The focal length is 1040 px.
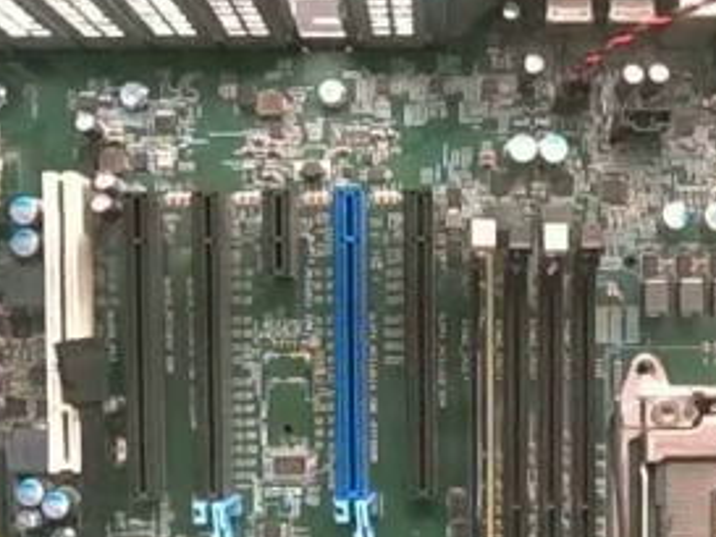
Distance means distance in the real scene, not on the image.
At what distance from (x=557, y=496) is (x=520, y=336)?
5.0cm

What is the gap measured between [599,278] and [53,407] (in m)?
0.164

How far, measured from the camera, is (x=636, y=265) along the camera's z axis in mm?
309

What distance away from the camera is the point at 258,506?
1.022 ft

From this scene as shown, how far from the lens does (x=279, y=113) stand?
31.8 cm

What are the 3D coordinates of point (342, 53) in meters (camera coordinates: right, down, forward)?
(-0.004, -0.064, 0.321)

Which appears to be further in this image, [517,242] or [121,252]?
[121,252]

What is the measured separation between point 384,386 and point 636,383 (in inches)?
3.00

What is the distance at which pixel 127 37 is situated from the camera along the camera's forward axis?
313 millimetres

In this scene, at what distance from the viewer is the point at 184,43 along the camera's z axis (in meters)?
0.318

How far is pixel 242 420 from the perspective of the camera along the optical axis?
31.4cm

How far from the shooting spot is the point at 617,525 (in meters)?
0.300

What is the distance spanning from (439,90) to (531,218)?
47mm

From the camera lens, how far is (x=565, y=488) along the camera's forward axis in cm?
30.3

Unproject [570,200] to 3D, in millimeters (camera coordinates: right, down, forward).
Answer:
(64, -20, 312)

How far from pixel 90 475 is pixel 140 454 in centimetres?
1.5

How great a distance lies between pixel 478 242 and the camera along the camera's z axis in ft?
0.960

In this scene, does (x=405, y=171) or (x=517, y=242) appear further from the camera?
(x=405, y=171)

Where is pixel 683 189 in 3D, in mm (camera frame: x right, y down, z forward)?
(98, -24, 309)

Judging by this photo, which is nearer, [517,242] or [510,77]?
[517,242]

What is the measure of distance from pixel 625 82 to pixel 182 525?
0.187 m
